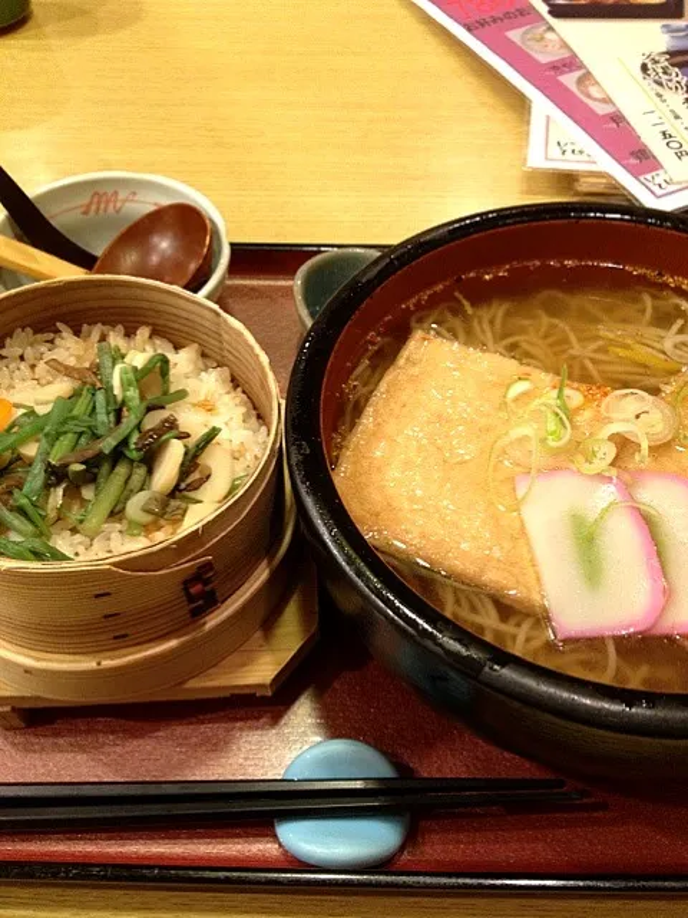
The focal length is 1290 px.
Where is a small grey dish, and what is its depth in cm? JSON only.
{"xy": [327, 278], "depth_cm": 53.0}
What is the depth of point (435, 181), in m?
0.614
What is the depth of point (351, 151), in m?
0.632
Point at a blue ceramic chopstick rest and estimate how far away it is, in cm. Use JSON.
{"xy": [341, 829], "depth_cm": 40.2}
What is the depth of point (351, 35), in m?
0.711
